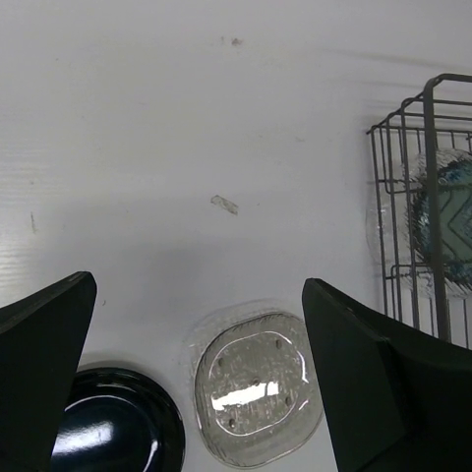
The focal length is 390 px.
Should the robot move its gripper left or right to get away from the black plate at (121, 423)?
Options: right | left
right
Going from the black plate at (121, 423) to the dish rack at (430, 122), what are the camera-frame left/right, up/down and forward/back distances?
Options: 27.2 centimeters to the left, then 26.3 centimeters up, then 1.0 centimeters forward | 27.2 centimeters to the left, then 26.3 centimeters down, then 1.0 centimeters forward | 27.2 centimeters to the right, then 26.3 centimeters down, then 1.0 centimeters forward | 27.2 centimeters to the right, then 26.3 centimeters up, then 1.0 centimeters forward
27.2 centimeters to the right, then 26.3 centimeters up, then 1.0 centimeters forward
